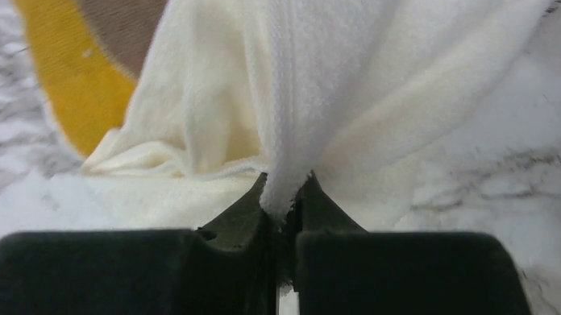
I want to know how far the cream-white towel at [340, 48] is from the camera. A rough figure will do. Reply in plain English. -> Seen from the camera, the cream-white towel at [340, 48] lies at a depth of 5 in.
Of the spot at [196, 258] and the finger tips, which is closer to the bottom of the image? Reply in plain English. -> The spot at [196, 258] is closer to the bottom edge than the finger tips.
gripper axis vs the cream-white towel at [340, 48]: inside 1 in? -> No
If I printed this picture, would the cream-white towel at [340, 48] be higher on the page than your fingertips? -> Yes.
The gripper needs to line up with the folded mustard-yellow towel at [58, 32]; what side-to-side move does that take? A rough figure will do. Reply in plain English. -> The left-right offset of the folded mustard-yellow towel at [58, 32] with respect to the end effector is 4 in left.
